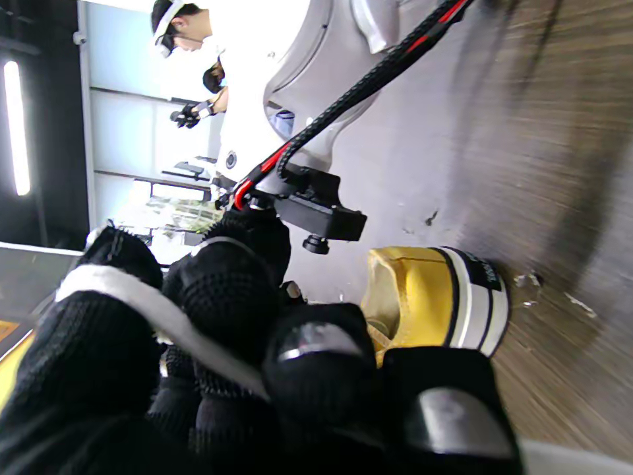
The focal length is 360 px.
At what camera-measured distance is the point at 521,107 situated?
21.7 cm

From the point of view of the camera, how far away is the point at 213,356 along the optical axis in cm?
9.3

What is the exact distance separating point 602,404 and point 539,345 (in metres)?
0.034

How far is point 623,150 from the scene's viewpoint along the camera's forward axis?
163 millimetres

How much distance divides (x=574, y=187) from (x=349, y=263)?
0.261 m

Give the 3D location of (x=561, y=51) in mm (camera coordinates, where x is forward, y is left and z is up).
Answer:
(199, -118, 91)

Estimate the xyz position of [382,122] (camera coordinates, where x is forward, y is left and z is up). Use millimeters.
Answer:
(396, -66, 119)

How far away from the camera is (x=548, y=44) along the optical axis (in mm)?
207

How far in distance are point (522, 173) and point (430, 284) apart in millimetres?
79

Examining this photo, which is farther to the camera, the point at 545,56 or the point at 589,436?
the point at 545,56

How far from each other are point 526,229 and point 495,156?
53 millimetres

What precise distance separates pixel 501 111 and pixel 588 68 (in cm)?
5.0

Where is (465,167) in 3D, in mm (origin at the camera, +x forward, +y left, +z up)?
(255, -96, 45)

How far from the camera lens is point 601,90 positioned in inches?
6.93

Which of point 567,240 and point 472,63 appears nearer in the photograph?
point 567,240

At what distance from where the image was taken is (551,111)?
19.8cm

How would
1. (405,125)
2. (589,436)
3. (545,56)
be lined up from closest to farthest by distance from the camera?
(589,436) → (545,56) → (405,125)

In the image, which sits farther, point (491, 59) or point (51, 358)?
point (491, 59)

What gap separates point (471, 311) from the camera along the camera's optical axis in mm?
191

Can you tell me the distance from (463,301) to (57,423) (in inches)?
7.02

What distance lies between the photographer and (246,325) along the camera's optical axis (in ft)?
0.303

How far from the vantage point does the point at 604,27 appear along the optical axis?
18.0cm

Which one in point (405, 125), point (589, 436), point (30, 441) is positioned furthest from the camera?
point (405, 125)
